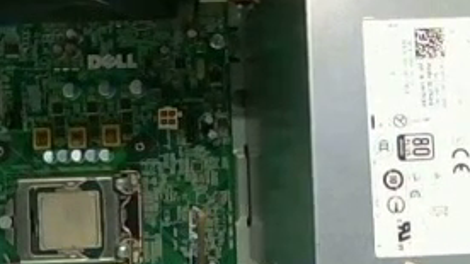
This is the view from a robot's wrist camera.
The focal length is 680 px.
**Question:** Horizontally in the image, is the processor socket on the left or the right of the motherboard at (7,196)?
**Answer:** right

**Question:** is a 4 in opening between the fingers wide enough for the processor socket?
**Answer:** yes

